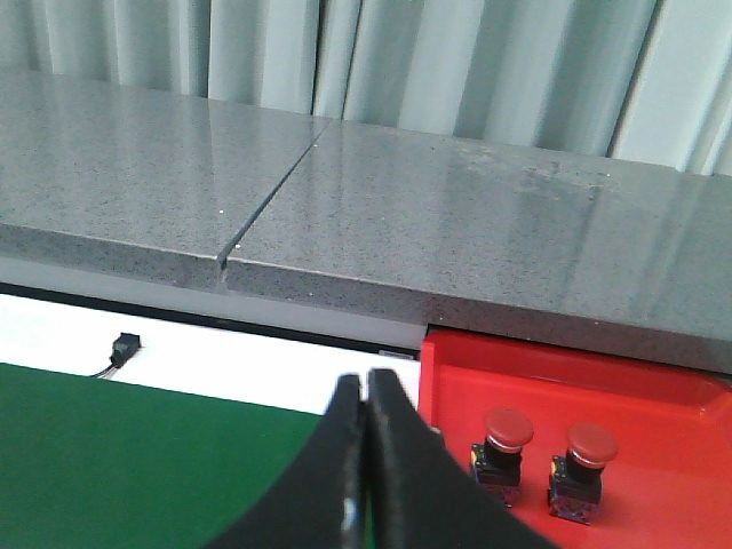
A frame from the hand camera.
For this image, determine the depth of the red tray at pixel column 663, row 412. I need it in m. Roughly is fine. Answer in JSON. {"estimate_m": 0.59}
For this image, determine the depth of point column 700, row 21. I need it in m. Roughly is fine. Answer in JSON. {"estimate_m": 1.01}
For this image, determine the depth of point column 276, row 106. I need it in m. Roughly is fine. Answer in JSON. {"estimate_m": 1.16}
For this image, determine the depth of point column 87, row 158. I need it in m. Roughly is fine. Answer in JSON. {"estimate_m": 0.79}
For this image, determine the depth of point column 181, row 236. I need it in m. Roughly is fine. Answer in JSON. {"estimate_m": 0.61}
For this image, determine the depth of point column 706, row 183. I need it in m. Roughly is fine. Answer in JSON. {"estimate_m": 1.06}
